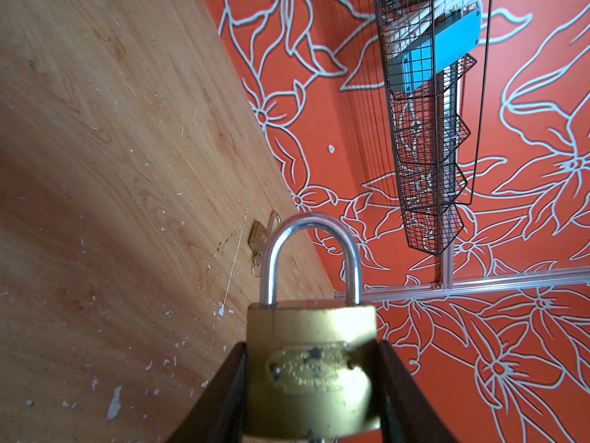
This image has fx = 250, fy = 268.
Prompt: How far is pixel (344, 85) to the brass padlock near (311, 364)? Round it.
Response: 53 cm

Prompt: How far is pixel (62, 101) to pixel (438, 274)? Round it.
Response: 96 cm

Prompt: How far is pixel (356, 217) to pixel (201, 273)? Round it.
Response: 50 cm

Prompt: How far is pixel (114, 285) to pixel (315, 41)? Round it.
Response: 48 cm

